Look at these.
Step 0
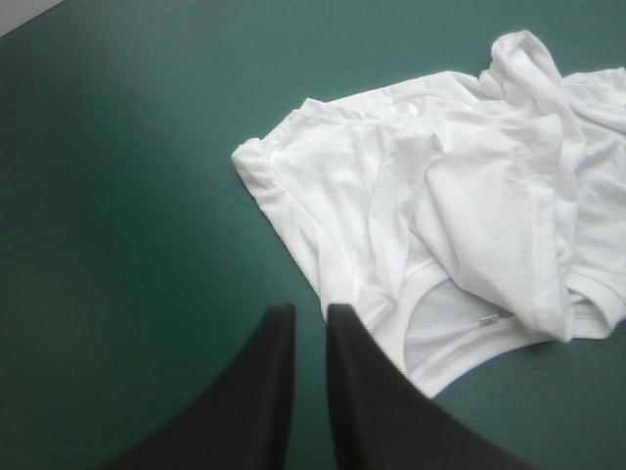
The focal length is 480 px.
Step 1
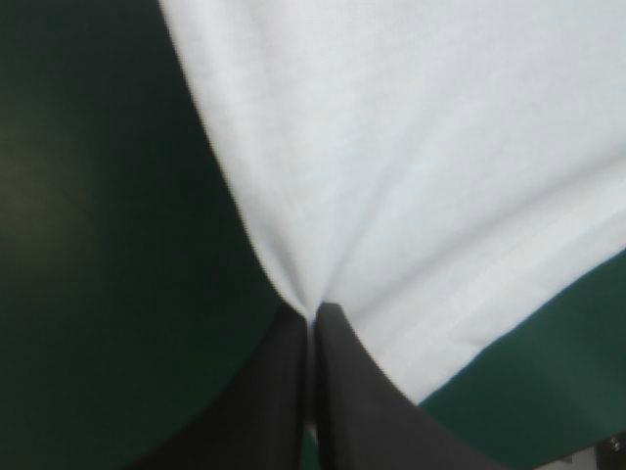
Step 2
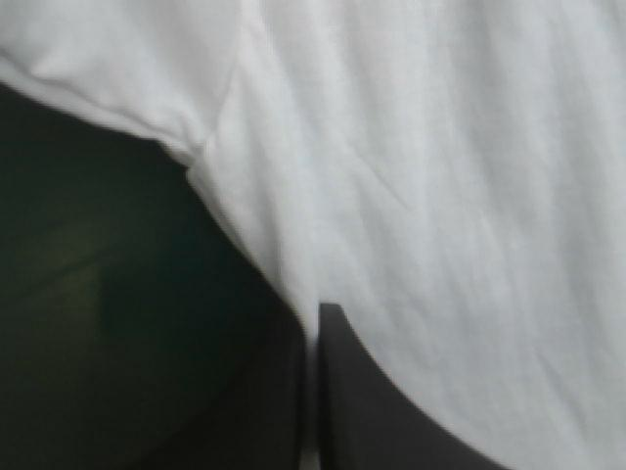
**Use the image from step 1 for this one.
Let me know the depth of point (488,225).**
Around 19.5 centimetres.

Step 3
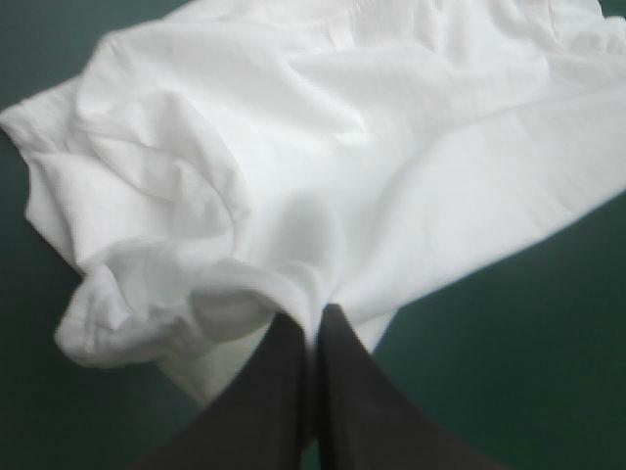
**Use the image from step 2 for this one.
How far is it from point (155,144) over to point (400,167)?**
Roughly 5.4 centimetres.

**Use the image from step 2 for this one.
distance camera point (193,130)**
Somewhere near 10.2 centimetres.

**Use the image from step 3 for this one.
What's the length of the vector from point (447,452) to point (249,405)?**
That's roughly 2.9 centimetres.

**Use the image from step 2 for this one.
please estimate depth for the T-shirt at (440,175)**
It's 11.1 centimetres away.

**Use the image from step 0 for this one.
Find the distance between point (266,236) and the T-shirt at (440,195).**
That's roughly 16.4 centimetres.

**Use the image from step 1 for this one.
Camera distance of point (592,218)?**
Close to 20.5 centimetres.

